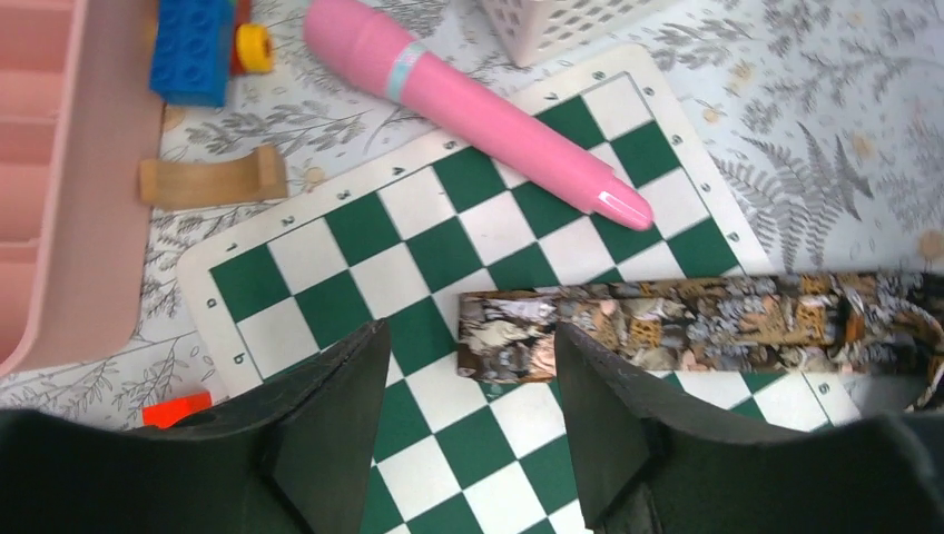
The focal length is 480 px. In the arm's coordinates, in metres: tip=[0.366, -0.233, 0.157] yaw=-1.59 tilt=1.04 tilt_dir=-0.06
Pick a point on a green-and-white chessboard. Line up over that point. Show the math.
Green-and-white chessboard: at (431, 227)
Going straight down, the gripper lands at: (453, 340)
Gap right in the image ≈ -0.014 m
Gap up in the image ≈ 0.070 m
Image right, in the arm's axes = (cos(yaw), sin(yaw)) = (cos(-1.59), sin(-1.59)) = (-0.019, -1.000)
Image up, in the arm's axes = (-sin(yaw), cos(yaw)) = (1.000, -0.019)
Move = gap right · image right + gap up · image up = -0.014 · (-0.019, -1.000) + 0.070 · (1.000, -0.019) = (0.070, 0.013) m
Goal = tip + move = (0.366, -0.233) + (0.070, 0.013) = (0.436, -0.220) m
Distance to move = √(0.070² + 0.013²) = 0.071 m
Lined up already (within 0.02 m)? 0.071 ≥ 0.02, so no
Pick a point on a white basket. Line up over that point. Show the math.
White basket: at (542, 27)
Going straight down, the gripper lands at: (453, 340)
Gap right in the image ≈ 0.047 m
Gap up in the image ≈ 0.177 m
Image right, in the arm's axes = (cos(yaw), sin(yaw)) = (cos(-1.59), sin(-1.59)) = (-0.019, -1.000)
Image up, in the arm's axes = (-sin(yaw), cos(yaw)) = (1.000, -0.019)
Move = gap right · image right + gap up · image up = 0.047 · (-0.019, -1.000) + 0.177 · (1.000, -0.019) = (0.176, -0.050) m
Goal = tip + move = (0.366, -0.233) + (0.176, -0.050) = (0.542, -0.283) m
Distance to move = √(0.176² + (-0.050)²) = 0.183 m
Lined up already (within 0.02 m)? 0.183 ≥ 0.02, so no
